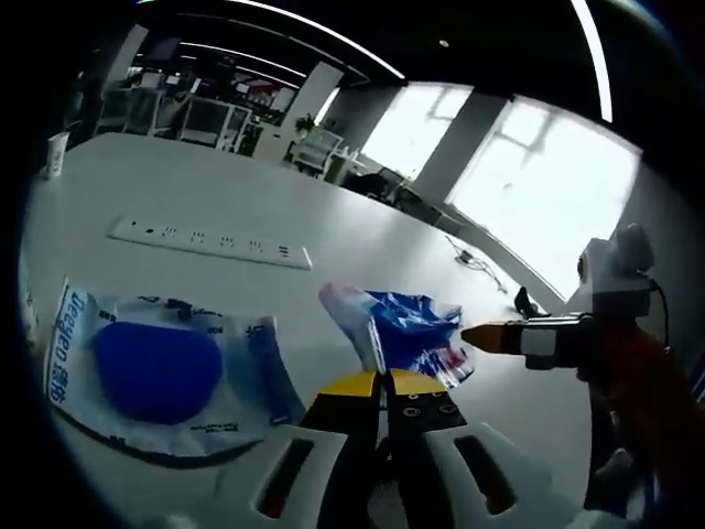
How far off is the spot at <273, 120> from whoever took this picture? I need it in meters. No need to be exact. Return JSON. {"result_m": 4.1}
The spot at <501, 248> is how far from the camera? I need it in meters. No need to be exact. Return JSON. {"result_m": 1.9}
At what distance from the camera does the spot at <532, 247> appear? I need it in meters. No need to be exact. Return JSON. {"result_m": 1.8}
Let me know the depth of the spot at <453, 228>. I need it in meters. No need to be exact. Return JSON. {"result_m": 2.2}
